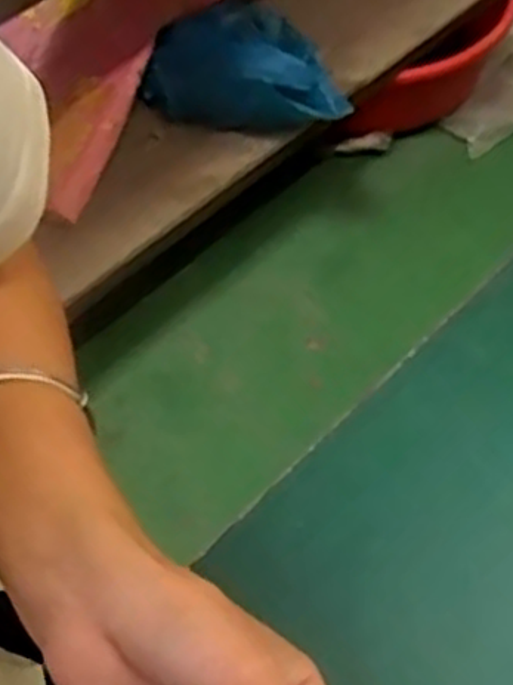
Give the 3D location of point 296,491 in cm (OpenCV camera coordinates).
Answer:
(1.7, 6.5, 39.2)

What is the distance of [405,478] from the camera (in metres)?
0.391

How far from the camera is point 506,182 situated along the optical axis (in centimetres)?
151.3

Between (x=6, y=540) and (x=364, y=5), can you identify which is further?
(x=364, y=5)

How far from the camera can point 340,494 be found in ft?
1.275

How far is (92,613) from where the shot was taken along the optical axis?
286 mm

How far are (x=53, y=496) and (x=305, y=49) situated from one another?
1045 millimetres

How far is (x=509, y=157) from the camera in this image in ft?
5.038

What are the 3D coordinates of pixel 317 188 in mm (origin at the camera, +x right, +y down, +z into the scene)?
(100, -249, 1539)

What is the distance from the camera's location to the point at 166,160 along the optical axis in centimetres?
127.4

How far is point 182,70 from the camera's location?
51.43 inches

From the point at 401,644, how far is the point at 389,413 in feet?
0.344

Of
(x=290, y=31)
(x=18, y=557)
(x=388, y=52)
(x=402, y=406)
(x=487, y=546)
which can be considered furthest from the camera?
(x=388, y=52)

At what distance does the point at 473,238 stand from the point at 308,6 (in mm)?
447

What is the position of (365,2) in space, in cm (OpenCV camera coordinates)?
(17.1, -52.2, 148.2)

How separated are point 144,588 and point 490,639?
0.153m

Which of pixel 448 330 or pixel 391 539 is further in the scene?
pixel 448 330

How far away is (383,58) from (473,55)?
19.9 cm

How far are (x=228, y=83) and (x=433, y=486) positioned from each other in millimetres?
993

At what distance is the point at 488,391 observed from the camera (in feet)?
1.357

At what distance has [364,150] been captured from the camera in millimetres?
1556

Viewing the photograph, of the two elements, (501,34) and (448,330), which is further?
(501,34)

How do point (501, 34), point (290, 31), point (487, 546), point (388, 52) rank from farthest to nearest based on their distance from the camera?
point (501, 34) > point (388, 52) > point (290, 31) > point (487, 546)
